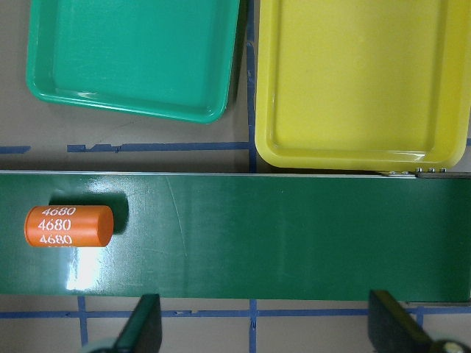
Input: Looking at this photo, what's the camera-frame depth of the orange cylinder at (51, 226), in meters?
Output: 0.371 m.
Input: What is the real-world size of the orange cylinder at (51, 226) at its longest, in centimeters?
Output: 9.3 cm.
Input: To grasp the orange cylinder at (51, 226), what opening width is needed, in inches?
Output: 1.7 in.
